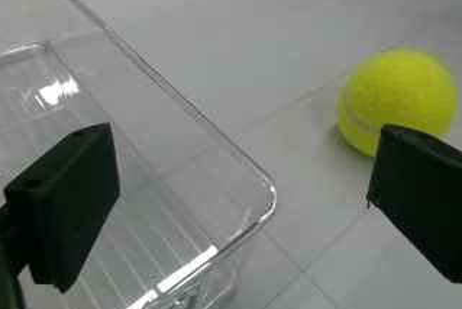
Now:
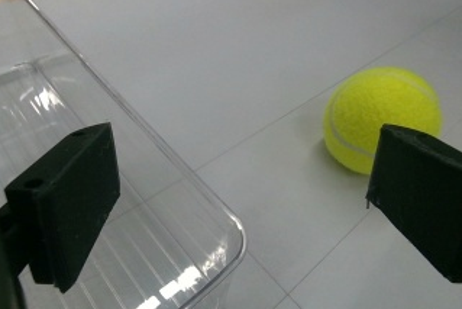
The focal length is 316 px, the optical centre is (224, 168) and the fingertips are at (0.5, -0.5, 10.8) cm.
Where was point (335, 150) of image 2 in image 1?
[349, 132]
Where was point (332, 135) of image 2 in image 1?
[347, 117]
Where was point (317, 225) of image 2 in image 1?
[331, 206]
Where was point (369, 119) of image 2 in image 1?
[386, 99]
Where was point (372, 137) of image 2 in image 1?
[388, 117]
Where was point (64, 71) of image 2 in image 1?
[77, 52]
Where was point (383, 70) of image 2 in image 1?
[400, 52]
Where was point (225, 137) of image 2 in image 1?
[238, 119]
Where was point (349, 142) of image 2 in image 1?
[365, 123]
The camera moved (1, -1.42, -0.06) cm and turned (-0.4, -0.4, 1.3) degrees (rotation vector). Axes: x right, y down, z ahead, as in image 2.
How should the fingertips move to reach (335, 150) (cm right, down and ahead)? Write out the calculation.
In image 1: (349, 132)
Lens distortion: small
Corrected for the turn = (349, 132) rotated by (0.4, 0.4, -1.3) degrees = (351, 127)
Parallax in y = 127 - 150 = -23 px
Pixels from centre = 127 - 168 = -41 px
Depth = (focal length * move down - pixels from centre * move ahead) / parallax = (316 * (-1.42) - (-41) * (-0.06)) / (-23) = (-448.72 - 2.46) / (-23) = -451.18 / (-23) = 19.6 cm
Right of the camera = (x - centre x) * depth / focal length = (335 - 224) * 19.6 / 316 = 6.9 cm
Down from the camera = (y - centre y) * depth / focal length = (150 - 168) * 19.6 / 316 = -1.1 cm
From the fingertips = (right, down, depth) - fingertips = (6.9, -1.1, 19.6) - (0.5, -0.5, 10.8) = (6.4, -0.6, 8.8) cm
Between the fingers? no
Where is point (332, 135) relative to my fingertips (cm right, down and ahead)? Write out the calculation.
In image 1: (347, 117)
Lens distortion: small
Corrected for the turn = (347, 117) rotated by (0.4, 0.4, -1.3) degrees = (348, 112)
Parallax in y = 112 - 135 = -23 px
Pixels from centre = 112 - 168 = -56 px
Depth = (focal length * move down - pixels from centre * move ahead) / parallax = (316 * (-1.42) - (-56) * (-0.06)) / (-23) = (-448.72 - 3.36) / (-23) = -452.08 / (-23) = 19.7 cm
Right of the camera = (x - centre x) * depth / focal length = (332 - 224) * 19.7 / 316 = 6.7 cm
Down from the camera = (y - centre y) * depth / focal length = (135 - 168) * 19.7 / 316 = -2.1 cm
From the fingertips = (right, down, depth) - fingertips = (6.7, -2.1, 19.7) - (0.5, -0.5, 10.8) = (6.2, -1.6, 8.9) cm
Between the fingers? no
